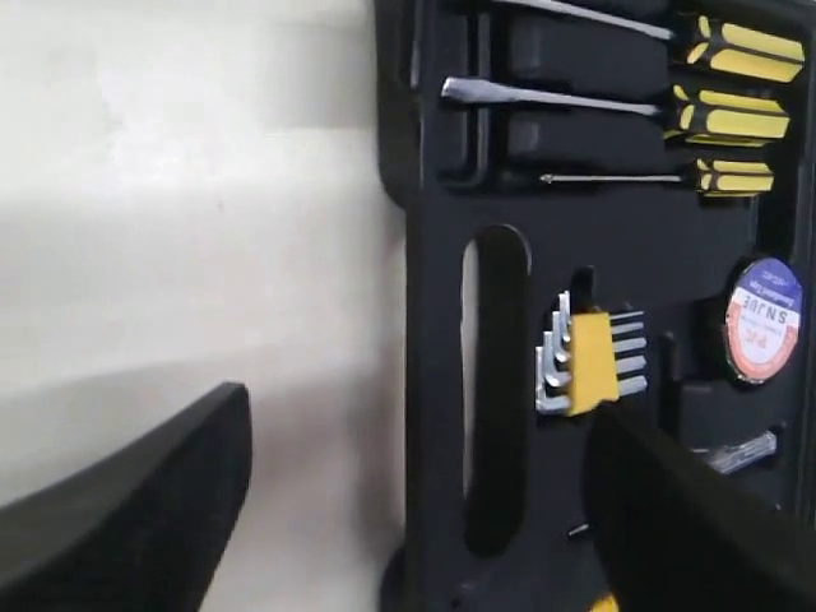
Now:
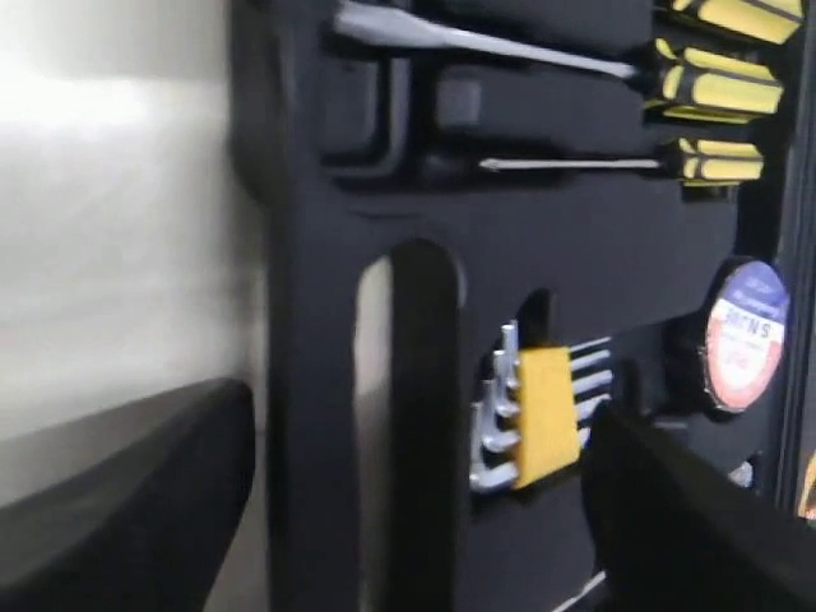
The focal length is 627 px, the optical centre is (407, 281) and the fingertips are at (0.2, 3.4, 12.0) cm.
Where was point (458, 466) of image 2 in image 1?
[527, 392]
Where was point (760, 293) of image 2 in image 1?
[775, 285]
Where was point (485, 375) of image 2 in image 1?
[546, 328]
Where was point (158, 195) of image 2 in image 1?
[333, 202]
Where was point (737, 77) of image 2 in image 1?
[745, 111]
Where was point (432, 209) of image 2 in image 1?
[507, 208]
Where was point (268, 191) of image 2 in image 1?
[403, 197]
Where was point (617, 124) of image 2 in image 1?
[642, 149]
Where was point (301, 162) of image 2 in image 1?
[429, 180]
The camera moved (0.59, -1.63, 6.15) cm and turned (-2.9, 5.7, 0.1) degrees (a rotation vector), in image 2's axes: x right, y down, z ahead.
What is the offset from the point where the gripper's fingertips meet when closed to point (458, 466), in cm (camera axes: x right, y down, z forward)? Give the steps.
Match in image 1: (527, 392)
Lens distortion: small
With the camera's turn undone = (527, 392) rotated by (2.9, -5.7, -0.1) degrees = (463, 358)
Shift in y = 358 - 466 = -108 px
Pixels from centre = 358 - 281 = 77 px
Depth = (focal length * move down - pixels from centre * move ahead) / shift = (627 * (-1.63) - 77 * 6.15) / (-108) = (-1022.01 - 473.55) / (-108) = -1495.56 / (-108) = 13.8 cm
Right of the camera = (x - centre x) * depth / focal length = (458 - 407) * 13.8 / 627 = 1.1 cm
Down from the camera = (y - centre y) * depth / focal length = (466 - 281) * 13.8 / 627 = 4.1 cm
From the fingertips = (right, down, depth) - fingertips = (1.1, 4.1, 13.8) - (0.2, 3.4, 12.0) = (0.9, 0.7, 1.8) cm
Would the fingertips close on that exact spot? maybe
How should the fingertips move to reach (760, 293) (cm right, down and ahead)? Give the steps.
Match in image 1: (775, 285)
Lens distortion: small
With the camera's turn undone = (775, 285) rotated by (2.9, -5.7, -0.1) degrees = (696, 253)
Shift in x = 696 - 760 = -64 px
Pixels from centre = 696 - 407 = 289 px
Depth = (focal length * move right - pixels from centre * move ahead) / shift = (627 * 0.59 - 289 * 6.15) / (-64) = (369.93 - 1777.35) / (-64) = -1407.42 / (-64) = 22.0 cm
Right of the camera = (x - centre x) * depth / focal length = (760 - 407) * 22.0 / 627 = 12.4 cm
Down from the camera = (y - centre y) * depth / focal length = (293 - 281) * 22.0 / 627 = 0.4 cm
From the fingertips = (right, down, depth) - fingertips = (12.4, 0.4, 22.0) - (0.2, 3.4, 12.0) = (12.2, -3.0, 10.0) cm
Would the fingertips close on that exact spot? no
